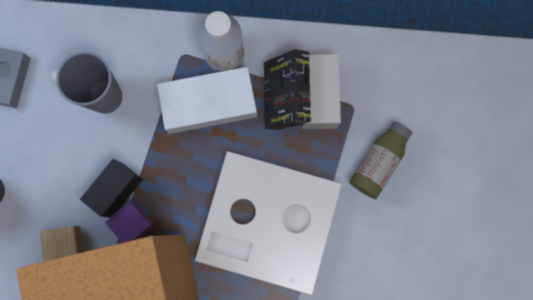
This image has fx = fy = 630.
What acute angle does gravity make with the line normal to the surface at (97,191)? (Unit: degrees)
0
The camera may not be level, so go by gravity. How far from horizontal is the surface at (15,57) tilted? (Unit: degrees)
0
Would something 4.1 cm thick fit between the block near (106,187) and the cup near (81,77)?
yes
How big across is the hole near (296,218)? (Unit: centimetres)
3.8
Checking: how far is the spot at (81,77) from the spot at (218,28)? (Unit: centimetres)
20.6
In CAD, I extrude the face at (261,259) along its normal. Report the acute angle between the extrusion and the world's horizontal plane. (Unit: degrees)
90
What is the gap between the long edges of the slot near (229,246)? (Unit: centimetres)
2.5
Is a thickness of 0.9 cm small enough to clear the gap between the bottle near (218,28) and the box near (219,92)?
no
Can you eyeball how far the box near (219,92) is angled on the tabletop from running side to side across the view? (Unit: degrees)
11
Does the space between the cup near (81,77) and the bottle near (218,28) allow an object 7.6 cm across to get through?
yes
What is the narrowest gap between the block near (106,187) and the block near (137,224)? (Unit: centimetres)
0.5
